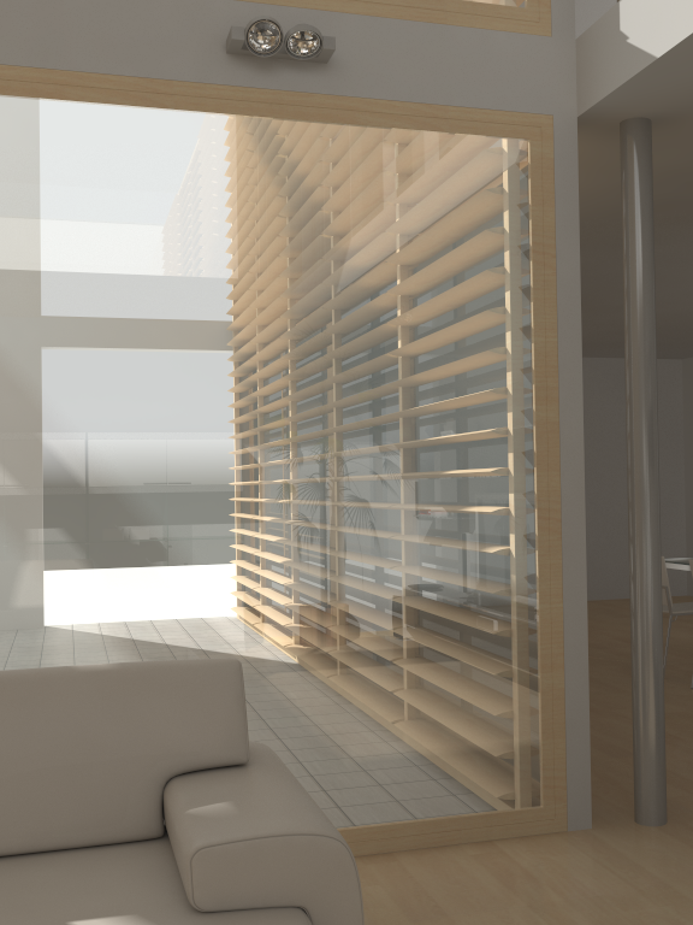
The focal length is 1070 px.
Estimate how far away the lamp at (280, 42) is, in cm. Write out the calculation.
Edge pixels: (228, 34), (334, 48)
Physical size: about 37.0 cm
Size in pixels = sqrt((334 - 228)^2 + (48 - 34)^2) = 107 px
Depth = focal length * physical size / size in pixels = 1070 * 37.0 / 107 = 370.0 cm
